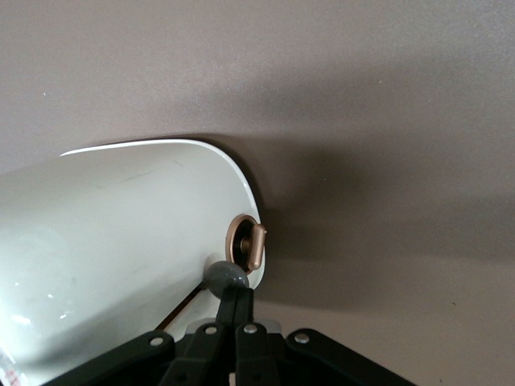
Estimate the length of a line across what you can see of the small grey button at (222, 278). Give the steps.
Real size ≈ 2.1 cm
Endpoints: (204, 287), (241, 270)
Size in pixels = √((241 − 204)² + (287 − 270)²) = 41 px
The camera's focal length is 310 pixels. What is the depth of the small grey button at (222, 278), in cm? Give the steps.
Depth = focal length × real size / size in pixels = 310 × 2.1 / 41 = 15.9 cm
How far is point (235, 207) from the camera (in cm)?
19.4
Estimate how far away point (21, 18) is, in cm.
26.9
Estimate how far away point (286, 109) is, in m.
0.201
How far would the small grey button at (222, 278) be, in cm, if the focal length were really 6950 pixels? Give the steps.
Depth = focal length × real size / size in pixels = 6950 × 2.1 / 41 = 356.0 cm
